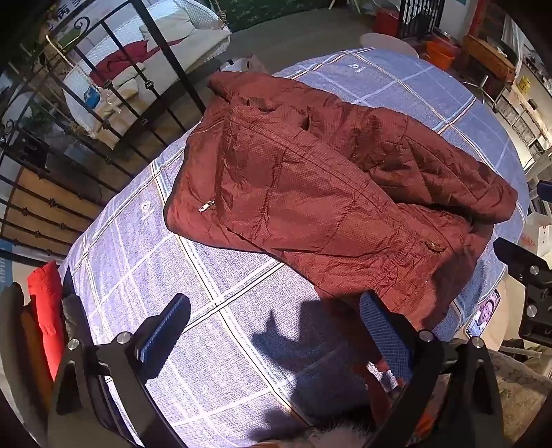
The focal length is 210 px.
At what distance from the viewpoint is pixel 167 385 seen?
270 millimetres

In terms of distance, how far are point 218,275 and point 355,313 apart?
20.5 cm

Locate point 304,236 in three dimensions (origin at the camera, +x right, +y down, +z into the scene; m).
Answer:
(0.029, 0.007, 0.230)

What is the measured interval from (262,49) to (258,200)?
1.79 m

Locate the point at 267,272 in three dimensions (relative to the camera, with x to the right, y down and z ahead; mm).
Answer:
(-14, 60, 303)

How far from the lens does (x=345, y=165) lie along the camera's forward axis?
20.3cm

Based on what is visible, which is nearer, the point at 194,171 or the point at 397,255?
the point at 397,255

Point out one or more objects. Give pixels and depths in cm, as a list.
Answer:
- red jacket (311,179): 21.0 cm
- table (207,293): 30.7 cm

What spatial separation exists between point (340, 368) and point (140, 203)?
471 mm

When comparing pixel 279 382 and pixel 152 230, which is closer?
pixel 279 382

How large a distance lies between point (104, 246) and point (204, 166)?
316 millimetres

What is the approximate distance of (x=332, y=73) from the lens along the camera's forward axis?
0.39 metres

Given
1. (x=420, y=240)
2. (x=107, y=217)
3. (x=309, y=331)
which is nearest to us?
(x=420, y=240)

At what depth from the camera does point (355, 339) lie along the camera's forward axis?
0.24m

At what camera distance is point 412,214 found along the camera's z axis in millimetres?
230

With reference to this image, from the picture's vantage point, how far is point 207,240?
30.7cm

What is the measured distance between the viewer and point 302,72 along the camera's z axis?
0.41 m

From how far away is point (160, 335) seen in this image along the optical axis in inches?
2.98
